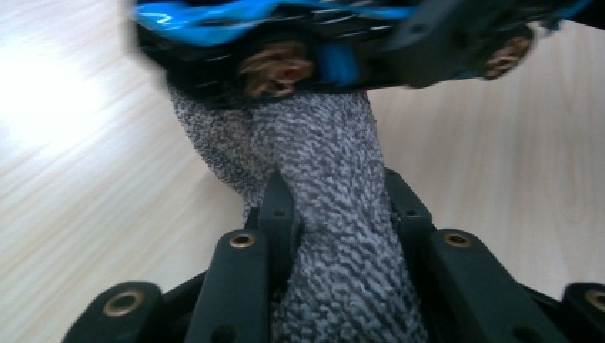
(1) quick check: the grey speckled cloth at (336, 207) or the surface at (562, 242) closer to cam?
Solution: The grey speckled cloth at (336, 207) is nearer.
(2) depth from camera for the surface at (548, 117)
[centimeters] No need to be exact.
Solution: It's about 25 cm away.
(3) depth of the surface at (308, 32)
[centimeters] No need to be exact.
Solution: 8 cm.
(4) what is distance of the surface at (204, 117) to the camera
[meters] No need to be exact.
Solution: Roughly 0.10 m.
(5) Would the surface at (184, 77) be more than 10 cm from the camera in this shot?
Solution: No.
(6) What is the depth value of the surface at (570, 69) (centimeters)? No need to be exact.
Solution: 29 cm, roughly.
